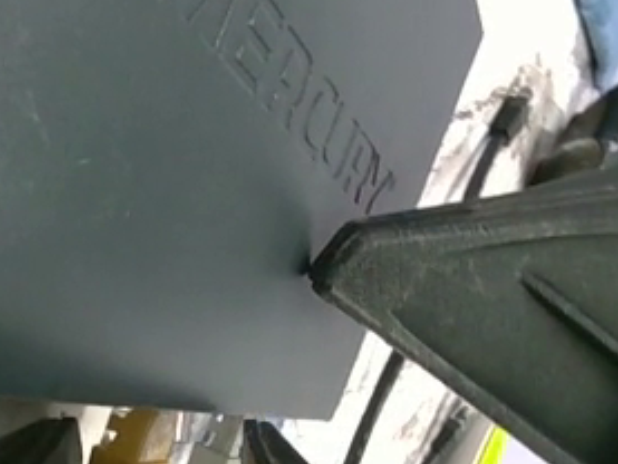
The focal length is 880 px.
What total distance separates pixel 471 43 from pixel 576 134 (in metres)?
0.395

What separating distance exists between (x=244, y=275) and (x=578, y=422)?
80mm

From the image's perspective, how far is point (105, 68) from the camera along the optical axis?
0.085 meters

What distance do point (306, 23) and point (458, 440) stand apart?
487 mm

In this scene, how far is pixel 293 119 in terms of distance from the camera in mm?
130

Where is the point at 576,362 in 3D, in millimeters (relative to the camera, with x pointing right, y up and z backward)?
(49, -25, -169)

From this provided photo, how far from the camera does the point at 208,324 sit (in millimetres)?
125

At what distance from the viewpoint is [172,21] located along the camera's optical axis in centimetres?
9.4

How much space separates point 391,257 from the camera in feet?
0.503

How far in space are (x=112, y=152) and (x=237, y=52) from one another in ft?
0.085

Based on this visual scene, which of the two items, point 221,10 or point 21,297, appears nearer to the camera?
point 21,297

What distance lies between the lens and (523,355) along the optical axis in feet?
0.543

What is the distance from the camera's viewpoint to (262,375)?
0.153 metres

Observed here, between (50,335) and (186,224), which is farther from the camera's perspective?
(186,224)

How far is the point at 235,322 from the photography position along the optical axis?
0.134 m

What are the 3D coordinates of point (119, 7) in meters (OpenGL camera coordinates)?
(-0.018, 0.021, -0.085)

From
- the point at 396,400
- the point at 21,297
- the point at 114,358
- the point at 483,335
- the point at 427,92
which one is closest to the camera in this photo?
the point at 21,297

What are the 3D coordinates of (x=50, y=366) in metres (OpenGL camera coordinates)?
(-0.028, -0.014, -0.091)

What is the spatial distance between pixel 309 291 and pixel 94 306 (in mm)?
70

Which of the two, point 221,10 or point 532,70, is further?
point 532,70

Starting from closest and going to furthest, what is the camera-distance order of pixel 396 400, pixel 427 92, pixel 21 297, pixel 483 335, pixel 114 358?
1. pixel 21 297
2. pixel 114 358
3. pixel 483 335
4. pixel 427 92
5. pixel 396 400

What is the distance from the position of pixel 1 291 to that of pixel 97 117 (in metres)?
0.020

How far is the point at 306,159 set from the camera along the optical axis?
140 millimetres
